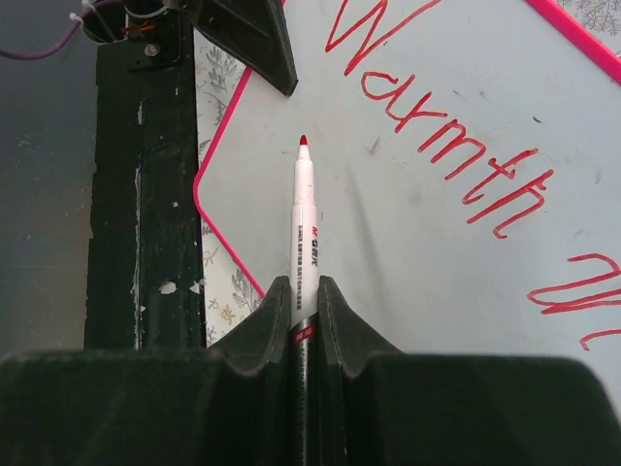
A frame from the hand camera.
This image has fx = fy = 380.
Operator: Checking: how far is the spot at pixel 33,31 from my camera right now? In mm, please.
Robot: Somewhere near 511mm.
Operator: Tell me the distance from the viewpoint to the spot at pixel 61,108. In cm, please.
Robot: Roughly 46.4cm from the viewpoint.
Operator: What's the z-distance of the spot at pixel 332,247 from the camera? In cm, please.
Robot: Estimated at 26.9cm.
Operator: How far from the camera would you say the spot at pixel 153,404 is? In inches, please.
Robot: 1.3in.
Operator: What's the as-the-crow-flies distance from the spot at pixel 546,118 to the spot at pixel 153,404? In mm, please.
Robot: approx 197mm
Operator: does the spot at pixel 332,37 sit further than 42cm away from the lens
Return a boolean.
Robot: False
